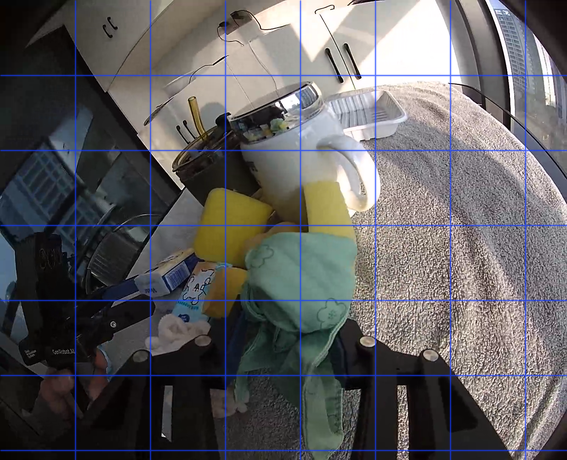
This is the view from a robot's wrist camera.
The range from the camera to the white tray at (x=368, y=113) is 32.5 cm.
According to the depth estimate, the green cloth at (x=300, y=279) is 8.9 cm from the camera.
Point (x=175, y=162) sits 20.2 cm from the camera.
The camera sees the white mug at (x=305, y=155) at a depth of 14.0 cm.
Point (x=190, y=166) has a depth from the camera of 17.7 cm.
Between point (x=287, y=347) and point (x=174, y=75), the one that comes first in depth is point (x=287, y=347).
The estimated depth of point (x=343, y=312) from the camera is 8.7 cm.
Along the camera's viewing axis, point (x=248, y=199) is 18.4 cm out.
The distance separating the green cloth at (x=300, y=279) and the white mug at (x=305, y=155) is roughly 9.2 cm.
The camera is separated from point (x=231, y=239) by 18.5 cm.
